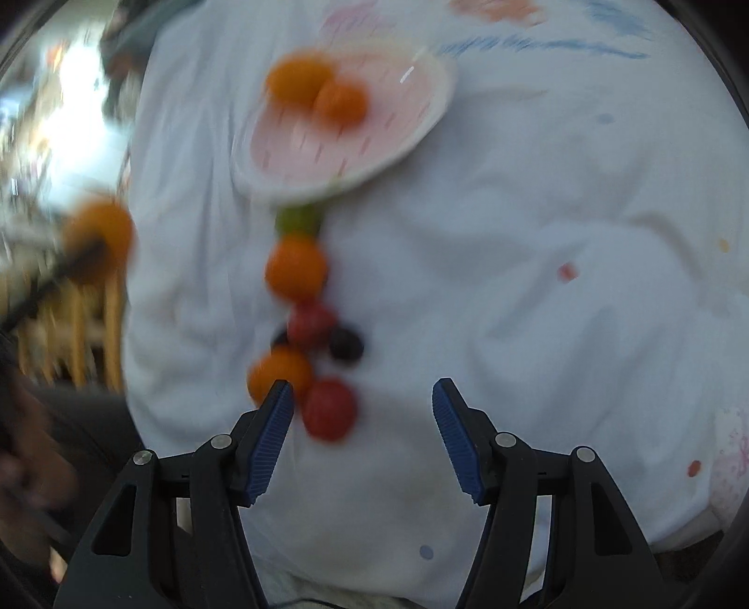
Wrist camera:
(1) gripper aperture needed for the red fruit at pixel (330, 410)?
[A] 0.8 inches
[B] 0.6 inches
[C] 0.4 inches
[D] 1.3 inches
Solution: D
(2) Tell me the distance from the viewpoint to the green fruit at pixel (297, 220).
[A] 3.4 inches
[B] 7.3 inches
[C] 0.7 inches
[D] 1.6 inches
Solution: B
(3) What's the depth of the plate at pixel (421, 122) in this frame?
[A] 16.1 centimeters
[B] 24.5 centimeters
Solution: A
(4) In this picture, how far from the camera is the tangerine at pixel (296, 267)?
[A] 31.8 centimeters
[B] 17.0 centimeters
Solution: B
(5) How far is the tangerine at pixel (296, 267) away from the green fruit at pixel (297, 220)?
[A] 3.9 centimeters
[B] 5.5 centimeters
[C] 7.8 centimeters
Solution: A
